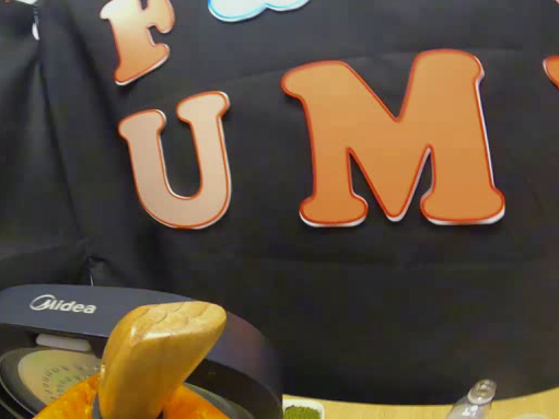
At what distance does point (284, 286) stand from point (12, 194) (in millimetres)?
728

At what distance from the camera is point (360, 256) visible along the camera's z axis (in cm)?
63.2

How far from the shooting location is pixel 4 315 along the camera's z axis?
12.5 centimetres

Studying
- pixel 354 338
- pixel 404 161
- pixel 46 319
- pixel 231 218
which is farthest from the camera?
pixel 231 218

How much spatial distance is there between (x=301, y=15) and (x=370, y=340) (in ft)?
2.292

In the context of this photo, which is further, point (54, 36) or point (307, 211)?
point (54, 36)

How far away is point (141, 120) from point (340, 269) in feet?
1.951

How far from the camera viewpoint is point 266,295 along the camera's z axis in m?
0.712

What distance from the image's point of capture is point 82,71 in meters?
0.837

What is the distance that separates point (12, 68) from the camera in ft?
2.489

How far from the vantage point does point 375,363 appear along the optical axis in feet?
2.082

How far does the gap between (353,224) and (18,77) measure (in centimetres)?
103.6

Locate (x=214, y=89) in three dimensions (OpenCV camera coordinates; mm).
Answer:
(-117, -285, 692)

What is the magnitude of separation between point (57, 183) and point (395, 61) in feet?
3.133

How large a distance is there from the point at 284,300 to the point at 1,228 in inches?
27.80

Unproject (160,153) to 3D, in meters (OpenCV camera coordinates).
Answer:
(-0.273, -0.150, 0.776)

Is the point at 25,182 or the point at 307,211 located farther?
the point at 25,182

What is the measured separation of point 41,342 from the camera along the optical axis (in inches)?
5.01

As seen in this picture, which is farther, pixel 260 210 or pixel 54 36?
pixel 54 36

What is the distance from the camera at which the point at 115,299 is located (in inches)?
5.67

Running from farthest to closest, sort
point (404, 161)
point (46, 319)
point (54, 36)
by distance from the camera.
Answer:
point (54, 36), point (404, 161), point (46, 319)

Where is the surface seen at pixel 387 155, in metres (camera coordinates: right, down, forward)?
(0.197, -0.100, 0.588)

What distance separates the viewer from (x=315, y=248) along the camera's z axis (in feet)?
2.172
